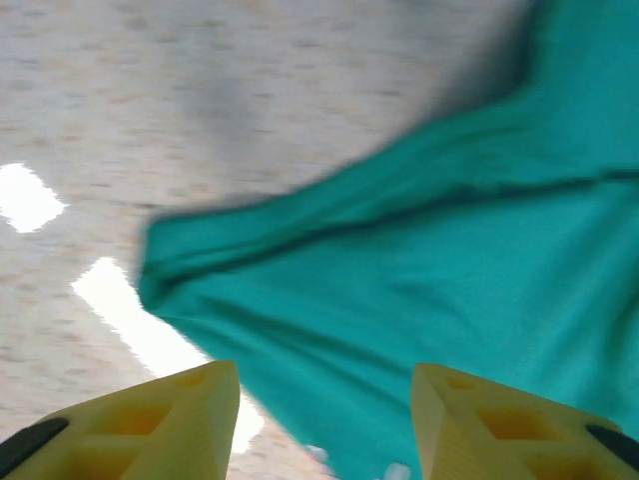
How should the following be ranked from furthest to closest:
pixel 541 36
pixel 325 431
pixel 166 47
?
pixel 325 431, pixel 541 36, pixel 166 47

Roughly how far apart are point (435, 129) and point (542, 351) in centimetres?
12.7

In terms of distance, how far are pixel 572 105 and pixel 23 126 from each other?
20.4 cm

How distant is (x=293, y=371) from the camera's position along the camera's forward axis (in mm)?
168

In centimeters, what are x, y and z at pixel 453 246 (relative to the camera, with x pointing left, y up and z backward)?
(-5.7, -0.3, -16.5)

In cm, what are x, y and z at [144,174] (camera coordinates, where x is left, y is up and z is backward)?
(6.1, 2.3, -13.4)

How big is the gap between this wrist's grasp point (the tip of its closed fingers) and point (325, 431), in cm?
10.6

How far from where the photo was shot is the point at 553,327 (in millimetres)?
191

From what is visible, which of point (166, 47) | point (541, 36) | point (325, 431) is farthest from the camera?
point (325, 431)

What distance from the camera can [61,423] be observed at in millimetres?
62

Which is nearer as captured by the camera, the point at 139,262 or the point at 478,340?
the point at 139,262

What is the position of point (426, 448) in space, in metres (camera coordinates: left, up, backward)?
(-0.023, -0.044, -0.082)

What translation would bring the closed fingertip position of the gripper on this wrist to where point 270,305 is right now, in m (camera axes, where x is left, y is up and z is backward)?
(0.021, 0.008, -0.064)

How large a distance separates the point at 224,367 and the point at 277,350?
8.2 cm

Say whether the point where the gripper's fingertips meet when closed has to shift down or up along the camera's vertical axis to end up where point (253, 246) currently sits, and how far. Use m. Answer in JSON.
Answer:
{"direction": "up", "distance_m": 0.032}

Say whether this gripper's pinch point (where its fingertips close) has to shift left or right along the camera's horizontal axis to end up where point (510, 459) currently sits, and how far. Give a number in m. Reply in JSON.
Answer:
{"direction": "right", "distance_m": 0.026}

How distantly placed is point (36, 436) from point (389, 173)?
0.427ft

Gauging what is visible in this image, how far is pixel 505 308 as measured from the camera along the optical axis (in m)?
0.18

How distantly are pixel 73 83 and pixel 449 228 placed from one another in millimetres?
146

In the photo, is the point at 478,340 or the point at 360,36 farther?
the point at 478,340

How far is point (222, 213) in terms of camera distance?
0.14 metres

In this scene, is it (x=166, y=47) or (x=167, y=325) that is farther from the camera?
(x=167, y=325)

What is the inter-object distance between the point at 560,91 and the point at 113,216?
7.11 inches

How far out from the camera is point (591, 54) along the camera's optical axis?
0.16 m

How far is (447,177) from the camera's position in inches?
6.25

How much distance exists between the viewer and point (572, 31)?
15.2 centimetres

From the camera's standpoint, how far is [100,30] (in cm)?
11.9
